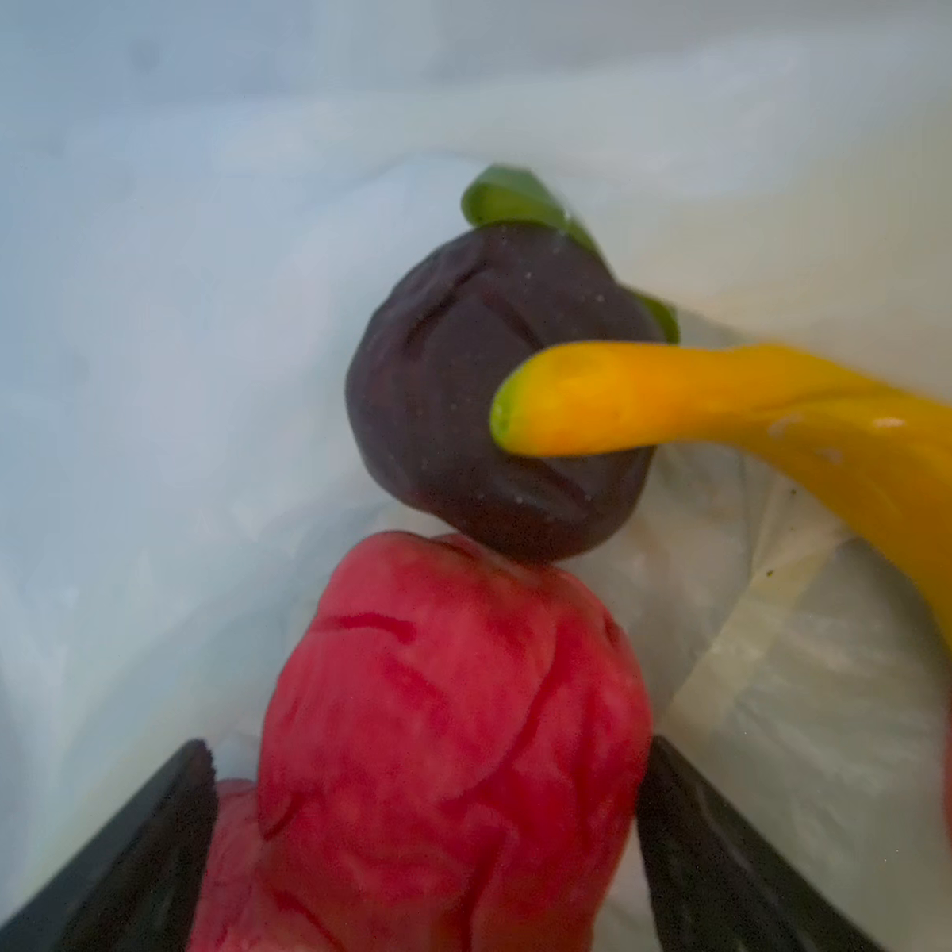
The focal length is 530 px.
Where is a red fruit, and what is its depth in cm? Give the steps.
Location: (460, 728)
Edge pixels: (265, 721), (624, 844)
Apparent size = sqrt((624 - 265)^2 + (844 - 721)^2) = 379 px
Physical size: about 5.7 cm
Distance from the camera = focal length * physical size / apparent size = 530 * 5.7 / 379 = 8.0 cm
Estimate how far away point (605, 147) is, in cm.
13.4
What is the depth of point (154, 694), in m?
0.17
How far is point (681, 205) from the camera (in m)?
0.12
